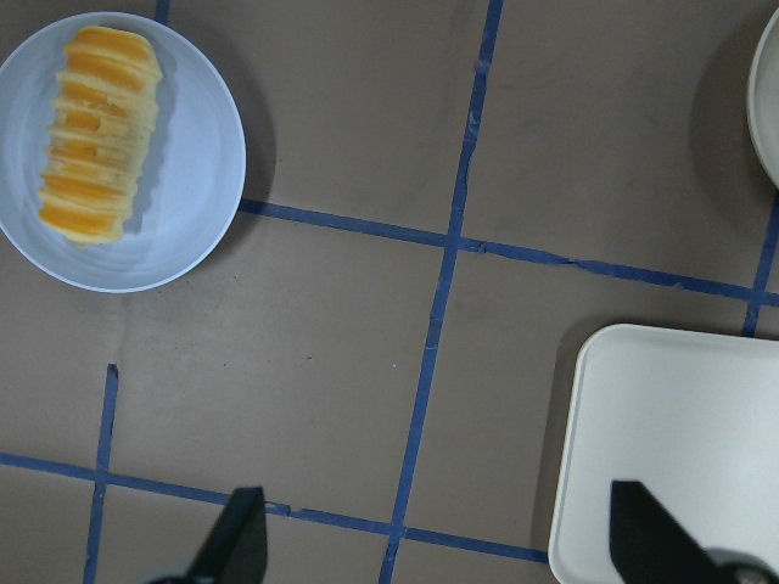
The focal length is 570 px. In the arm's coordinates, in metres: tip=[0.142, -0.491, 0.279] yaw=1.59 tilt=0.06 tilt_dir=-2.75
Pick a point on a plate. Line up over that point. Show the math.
Plate: at (190, 183)
Where the gripper would land: (417, 347)
Error right in the image: about -0.169 m
Error up in the image: about 0.130 m
Image right, in the arm's axes = (cos(yaw), sin(yaw)) = (cos(1.59), sin(1.59)) = (-0.019, 1.000)
Image up, in the arm's axes = (-sin(yaw), cos(yaw)) = (-1.000, -0.019)
Move = error right * image right + error up * image up = -0.169 * (-0.019, 1.000) + 0.130 * (-1.000, -0.019) = (-0.127, -0.171) m
Goal = tip + move = (0.142, -0.491) + (-0.127, -0.171) = (0.015, -0.662) m
Length of the move = sqrt((-0.127)^2 + (-0.171)^2) = 0.213 m
Lined up to begin with (within 0.02 m)? 0.213 >= 0.02, so no
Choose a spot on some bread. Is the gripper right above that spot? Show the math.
Bread: at (106, 108)
Where the gripper would land: (417, 347)
Error right in the image: about -0.209 m
Error up in the image: about 0.176 m
Image right, in the arm's axes = (cos(yaw), sin(yaw)) = (cos(1.59), sin(1.59)) = (-0.019, 1.000)
Image up, in the arm's axes = (-sin(yaw), cos(yaw)) = (-1.000, -0.019)
Move = error right * image right + error up * image up = -0.209 * (-0.019, 1.000) + 0.176 * (-1.000, -0.019) = (-0.172, -0.212) m
Goal = tip + move = (0.142, -0.491) + (-0.172, -0.212) = (-0.030, -0.703) m
Length of the move = sqrt((-0.172)^2 + (-0.212)^2) = 0.273 m
Lined up (within 0.02 m)? 0.273 >= 0.02, so no
